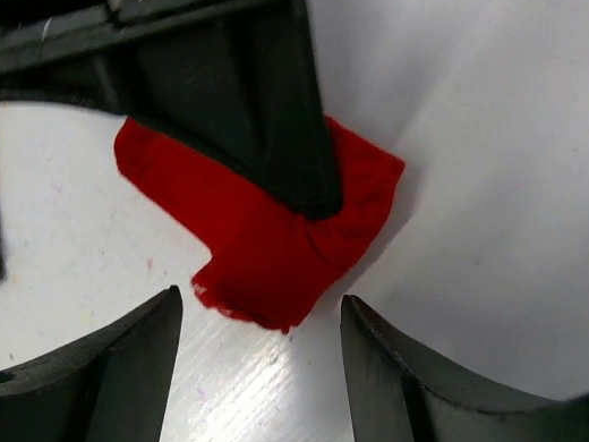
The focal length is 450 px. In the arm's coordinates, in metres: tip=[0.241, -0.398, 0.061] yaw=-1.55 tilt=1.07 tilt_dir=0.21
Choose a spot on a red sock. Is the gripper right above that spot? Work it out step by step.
Red sock: pixel (275, 258)
Going straight down, the gripper lands at: (278, 304)
Offset right in the image ≈ 0.000 m
Offset up in the image ≈ 0.017 m
Image right, in the arm's axes = (cos(yaw), sin(yaw)) = (cos(-1.55), sin(-1.55)) = (0.021, -1.000)
Image up, in the arm's axes = (-sin(yaw), cos(yaw)) = (1.000, 0.021)
Move = offset right × image right + offset up × image up = 0.000 × (0.021, -1.000) + 0.017 × (1.000, 0.021) = (0.017, 0.000) m
Goal = tip + move = (0.241, -0.398) + (0.017, 0.000) = (0.258, -0.398) m
Length of the move = √(0.017² + 0.000²) = 0.017 m
Lined up (within 0.02 m)? 0.017 < 0.02, so yes
